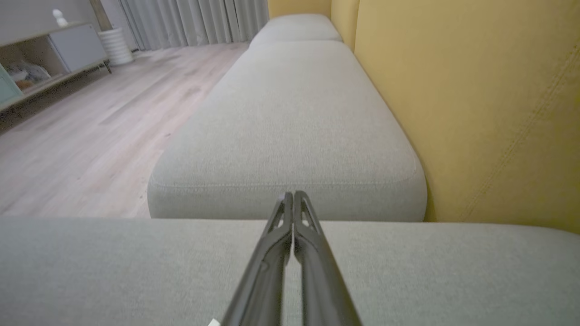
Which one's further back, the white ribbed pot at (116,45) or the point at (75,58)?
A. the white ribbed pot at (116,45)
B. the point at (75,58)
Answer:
A. the white ribbed pot at (116,45)
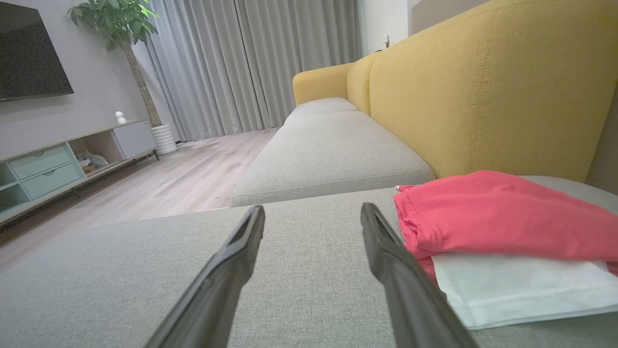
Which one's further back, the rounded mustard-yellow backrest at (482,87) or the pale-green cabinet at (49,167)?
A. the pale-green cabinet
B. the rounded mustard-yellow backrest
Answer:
A. the pale-green cabinet
